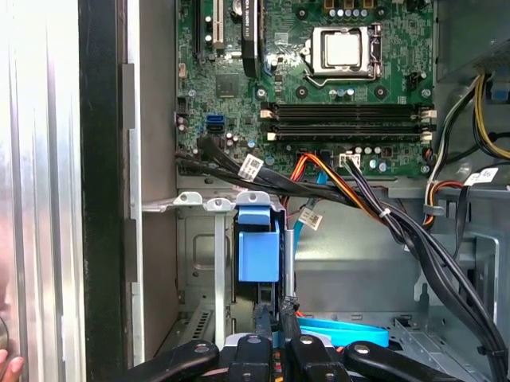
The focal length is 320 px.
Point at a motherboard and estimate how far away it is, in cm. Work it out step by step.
Pixel: (284, 79)
Opposite edges: (178, 88), (432, 88)
Span in the image = 432 − 178 = 254 px
Actual span ≈ 24.4 cm
Distance from the camera = focal length × actual span / span in the image = 320 × 24.4 / 254 = 30.7 cm
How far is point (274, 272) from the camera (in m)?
0.166
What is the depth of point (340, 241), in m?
0.324
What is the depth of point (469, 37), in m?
0.261
